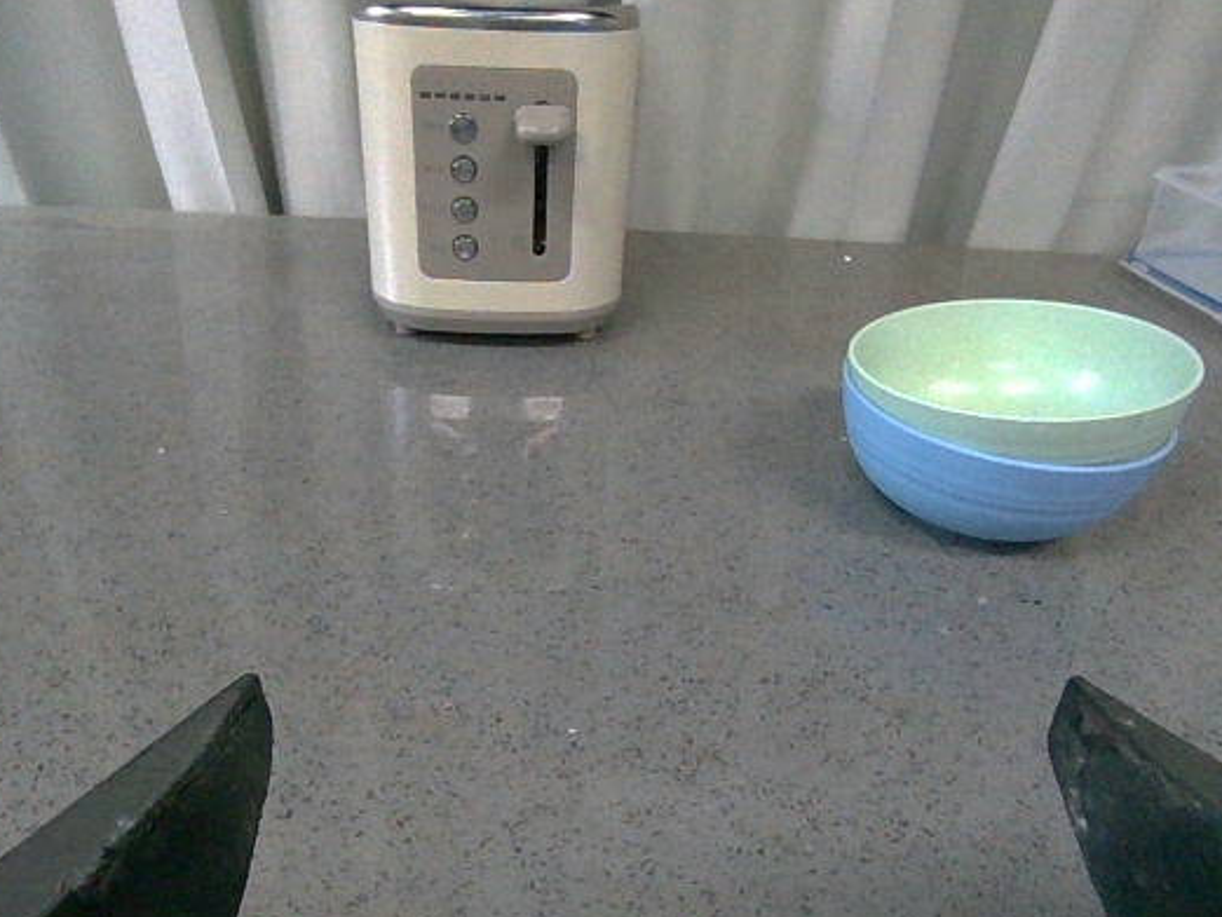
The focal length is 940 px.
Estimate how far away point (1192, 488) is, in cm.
45.5
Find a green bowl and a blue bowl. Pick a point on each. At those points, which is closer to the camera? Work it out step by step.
Green bowl: pixel (1026, 381), depth ~ 45.8 cm
Blue bowl: pixel (974, 493), depth ~ 37.6 cm
Depths: 37.6 < 45.8
Closer to the camera: blue bowl
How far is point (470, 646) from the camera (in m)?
0.346
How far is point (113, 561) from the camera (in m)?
0.383
